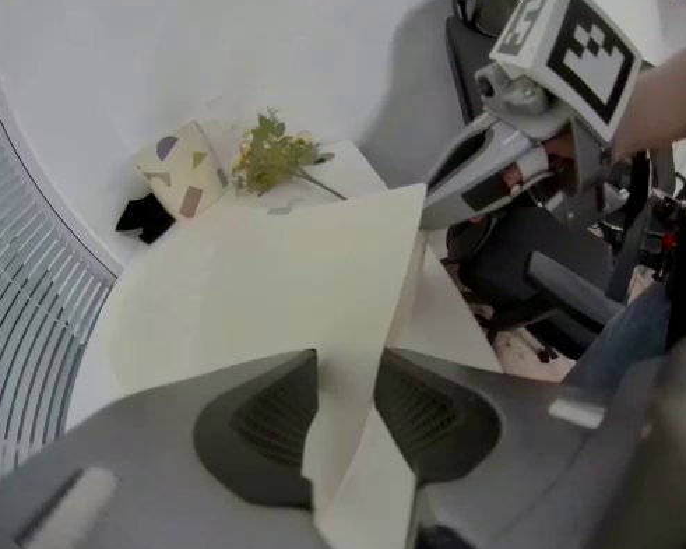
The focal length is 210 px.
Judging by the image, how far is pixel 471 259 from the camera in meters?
0.478

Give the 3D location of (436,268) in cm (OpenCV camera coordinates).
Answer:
(9.7, -0.5, 20.9)

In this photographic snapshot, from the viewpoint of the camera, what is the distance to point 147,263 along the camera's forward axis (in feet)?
1.060

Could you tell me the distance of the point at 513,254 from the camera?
39.2 cm

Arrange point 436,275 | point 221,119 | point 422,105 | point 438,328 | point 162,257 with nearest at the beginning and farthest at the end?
point 438,328, point 436,275, point 162,257, point 221,119, point 422,105

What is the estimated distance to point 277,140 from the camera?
0.365 metres

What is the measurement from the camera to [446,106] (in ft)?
1.514

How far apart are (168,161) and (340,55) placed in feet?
1.472

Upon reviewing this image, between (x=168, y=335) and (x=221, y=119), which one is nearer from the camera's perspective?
(x=168, y=335)

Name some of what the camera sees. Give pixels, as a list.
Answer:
- cover [263,285]

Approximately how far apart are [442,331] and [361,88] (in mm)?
556

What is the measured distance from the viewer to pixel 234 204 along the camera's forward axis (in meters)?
0.390

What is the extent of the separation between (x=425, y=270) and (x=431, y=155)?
1.767 ft

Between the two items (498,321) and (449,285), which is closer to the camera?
(449,285)

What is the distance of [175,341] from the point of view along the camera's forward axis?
0.202m

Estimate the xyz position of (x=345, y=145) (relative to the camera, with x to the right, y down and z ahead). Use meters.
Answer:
(0.009, -0.320, 0.466)

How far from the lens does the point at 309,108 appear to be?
41.6 cm

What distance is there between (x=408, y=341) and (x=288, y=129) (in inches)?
21.07
